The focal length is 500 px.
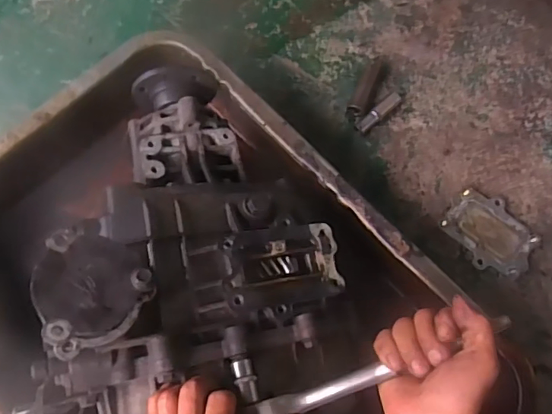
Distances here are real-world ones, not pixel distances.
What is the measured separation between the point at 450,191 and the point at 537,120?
16.6 centimetres

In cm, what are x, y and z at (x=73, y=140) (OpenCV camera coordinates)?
(-26.1, -8.6, 66.1)

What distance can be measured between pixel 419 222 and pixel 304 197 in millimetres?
188

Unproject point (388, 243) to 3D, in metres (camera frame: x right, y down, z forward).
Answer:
(0.126, 0.041, 0.551)

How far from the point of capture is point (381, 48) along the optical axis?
0.718 meters

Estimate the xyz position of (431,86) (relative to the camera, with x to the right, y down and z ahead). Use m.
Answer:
(0.227, -0.175, 0.705)

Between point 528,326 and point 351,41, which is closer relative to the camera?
point 528,326

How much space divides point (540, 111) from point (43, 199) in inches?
27.24

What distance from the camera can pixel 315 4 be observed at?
741 mm

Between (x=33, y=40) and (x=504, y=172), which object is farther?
(x=33, y=40)

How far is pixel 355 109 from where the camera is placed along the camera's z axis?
679 millimetres

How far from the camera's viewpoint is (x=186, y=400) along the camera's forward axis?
1.303 ft

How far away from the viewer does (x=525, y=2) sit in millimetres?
728

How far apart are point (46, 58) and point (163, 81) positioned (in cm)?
26.2

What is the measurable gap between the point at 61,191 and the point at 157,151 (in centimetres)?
21.6

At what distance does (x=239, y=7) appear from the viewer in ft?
2.422

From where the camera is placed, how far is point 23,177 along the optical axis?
646 mm

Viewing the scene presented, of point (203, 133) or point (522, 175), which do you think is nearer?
point (203, 133)

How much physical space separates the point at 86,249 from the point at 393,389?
0.266m

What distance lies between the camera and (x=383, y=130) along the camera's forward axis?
68.2 cm

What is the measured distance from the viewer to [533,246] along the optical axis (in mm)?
630

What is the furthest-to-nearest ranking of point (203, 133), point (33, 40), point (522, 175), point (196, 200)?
point (33, 40) → point (522, 175) → point (203, 133) → point (196, 200)

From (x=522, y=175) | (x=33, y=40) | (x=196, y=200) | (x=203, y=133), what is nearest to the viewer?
(x=196, y=200)
